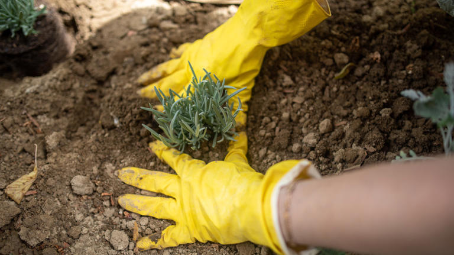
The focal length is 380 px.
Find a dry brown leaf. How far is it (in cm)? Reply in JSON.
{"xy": [22, 184], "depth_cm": 47.6}
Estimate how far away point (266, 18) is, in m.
0.482
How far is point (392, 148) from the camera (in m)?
0.466
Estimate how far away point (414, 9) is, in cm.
56.1
